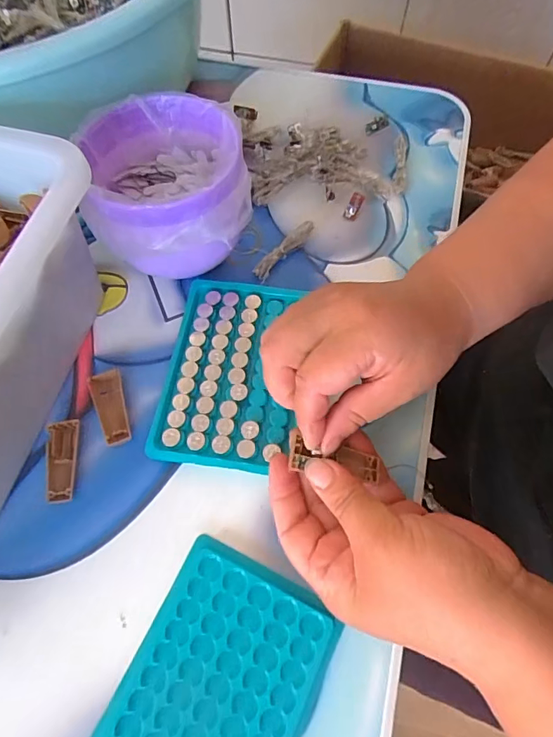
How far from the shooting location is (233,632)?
0.25 meters

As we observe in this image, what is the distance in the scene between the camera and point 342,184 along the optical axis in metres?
0.37

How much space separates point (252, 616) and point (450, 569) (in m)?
0.12

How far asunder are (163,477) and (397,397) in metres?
0.15

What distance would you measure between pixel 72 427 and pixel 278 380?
5.87 inches

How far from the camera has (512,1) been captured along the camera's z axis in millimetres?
891

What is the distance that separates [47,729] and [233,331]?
240 mm

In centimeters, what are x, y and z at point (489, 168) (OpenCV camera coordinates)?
(33.3, -31.4, 70.4)

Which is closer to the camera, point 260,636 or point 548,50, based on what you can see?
point 260,636

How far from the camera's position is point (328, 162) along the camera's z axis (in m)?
0.37

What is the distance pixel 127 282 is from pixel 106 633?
0.23m

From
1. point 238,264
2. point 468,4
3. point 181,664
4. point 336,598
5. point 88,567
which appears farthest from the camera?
point 468,4

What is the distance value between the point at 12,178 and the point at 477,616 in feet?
1.11

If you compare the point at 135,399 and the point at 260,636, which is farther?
the point at 135,399

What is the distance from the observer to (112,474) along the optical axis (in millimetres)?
291

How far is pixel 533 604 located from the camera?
19.7 cm

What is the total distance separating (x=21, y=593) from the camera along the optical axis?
263 mm

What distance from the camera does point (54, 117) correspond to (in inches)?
13.19

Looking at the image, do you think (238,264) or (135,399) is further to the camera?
(238,264)

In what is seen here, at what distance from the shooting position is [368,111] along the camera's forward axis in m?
0.42

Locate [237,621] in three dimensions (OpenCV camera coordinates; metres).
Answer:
(-0.021, 0.136, 0.251)

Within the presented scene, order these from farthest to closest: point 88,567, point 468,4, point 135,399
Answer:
point 468,4 → point 135,399 → point 88,567

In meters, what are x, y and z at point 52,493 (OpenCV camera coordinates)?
(-0.137, 0.075, 0.280)
